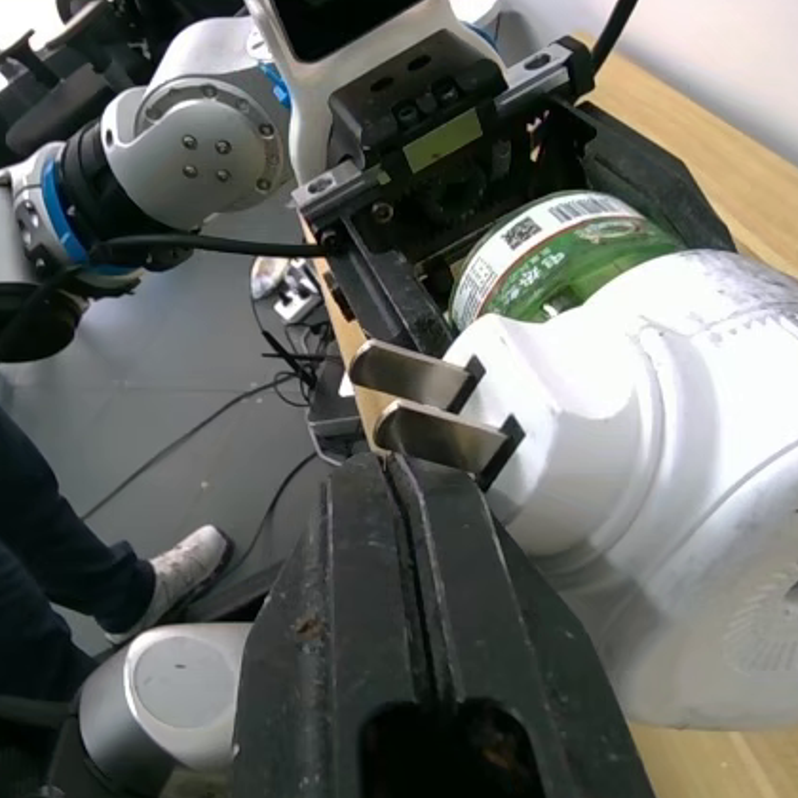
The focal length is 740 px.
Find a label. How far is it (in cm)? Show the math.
Position in the image: (576, 240)
Endpoints: (451, 309), (636, 211)
Size in pixels = sqrt((636 - 451)^2 + (309 - 211)^2) = 209 px
Actual size: about 3.7 cm
Distance from the camera = focal length * actual size / size in pixels = 740 * 3.7 / 209 = 13.1 cm
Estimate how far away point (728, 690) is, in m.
0.10
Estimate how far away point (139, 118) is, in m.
0.28
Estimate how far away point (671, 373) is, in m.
0.09
